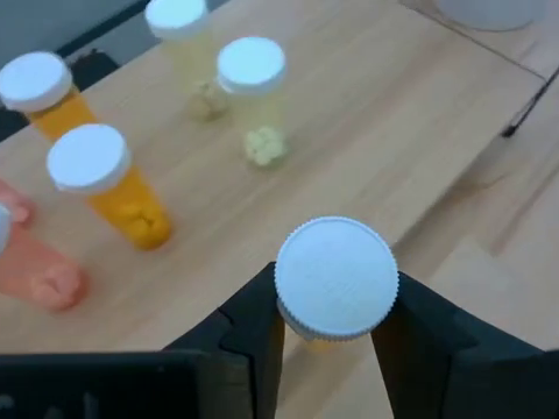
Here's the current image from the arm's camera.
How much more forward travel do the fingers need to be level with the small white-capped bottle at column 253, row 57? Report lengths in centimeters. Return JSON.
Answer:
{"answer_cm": 6.1}
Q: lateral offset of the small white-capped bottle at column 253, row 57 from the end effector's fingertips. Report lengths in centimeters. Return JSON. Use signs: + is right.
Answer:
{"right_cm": -2.4}
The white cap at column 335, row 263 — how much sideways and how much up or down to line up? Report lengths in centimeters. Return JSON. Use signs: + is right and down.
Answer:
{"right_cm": 0.0, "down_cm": -1.7}
